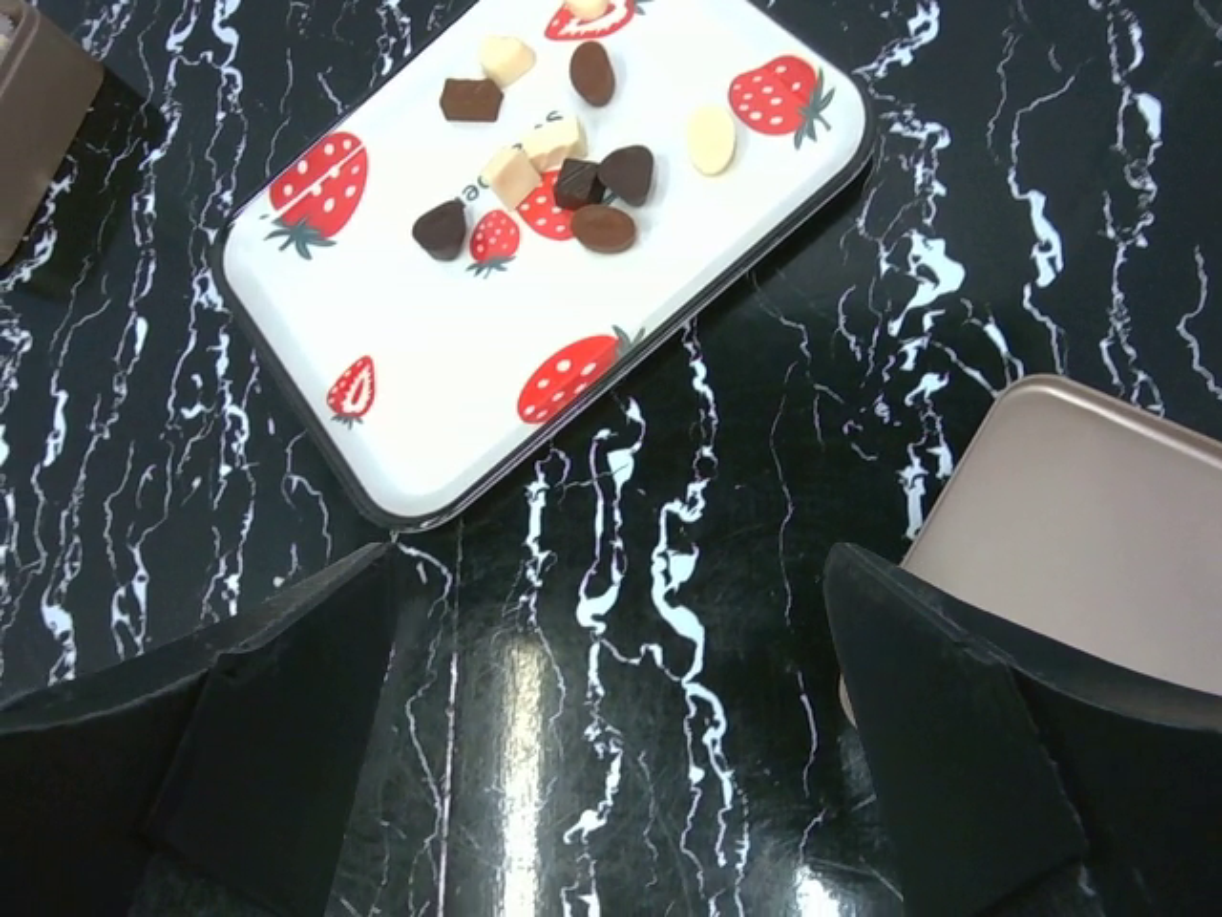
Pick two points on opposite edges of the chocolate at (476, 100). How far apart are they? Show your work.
Real size ≈ 3.7 cm
Endpoints: (442, 100), (501, 100)
Size in the image = 501 - 442 = 59 px
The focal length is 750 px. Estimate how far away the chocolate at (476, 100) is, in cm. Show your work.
Distance = focal length * real size / size in the image = 750 * 3.7 / 59 = 47.0 cm
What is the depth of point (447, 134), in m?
0.467
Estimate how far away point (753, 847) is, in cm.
33.7
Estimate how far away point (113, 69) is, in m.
0.563
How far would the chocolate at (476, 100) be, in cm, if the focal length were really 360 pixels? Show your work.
Distance = focal length * real size / size in the image = 360 * 3.7 / 59 = 22.6 cm
